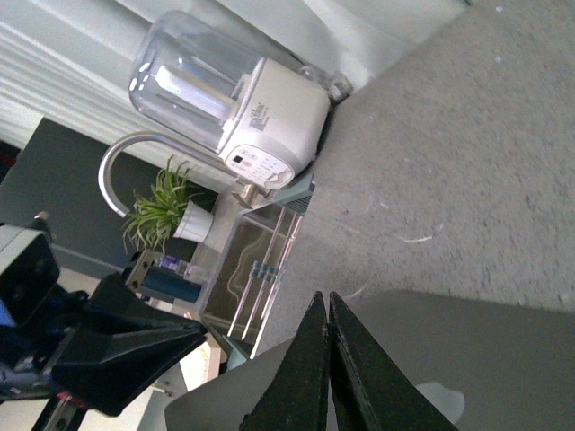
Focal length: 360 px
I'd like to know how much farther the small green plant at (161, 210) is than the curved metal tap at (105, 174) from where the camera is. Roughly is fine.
67cm

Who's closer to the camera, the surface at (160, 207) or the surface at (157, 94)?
the surface at (157, 94)

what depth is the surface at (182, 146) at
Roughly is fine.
84cm

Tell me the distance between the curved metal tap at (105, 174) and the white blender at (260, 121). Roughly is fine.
40cm

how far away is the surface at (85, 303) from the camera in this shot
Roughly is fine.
24cm

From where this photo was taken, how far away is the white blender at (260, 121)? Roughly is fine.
64cm

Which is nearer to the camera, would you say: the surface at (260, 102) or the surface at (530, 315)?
the surface at (530, 315)

